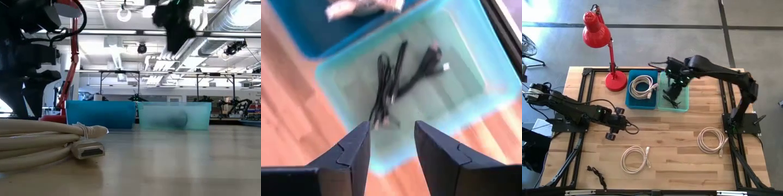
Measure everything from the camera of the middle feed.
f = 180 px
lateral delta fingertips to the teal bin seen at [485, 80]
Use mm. About 180 millimeters to the right.
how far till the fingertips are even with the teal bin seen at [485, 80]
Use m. Approx. 0.210 meters.
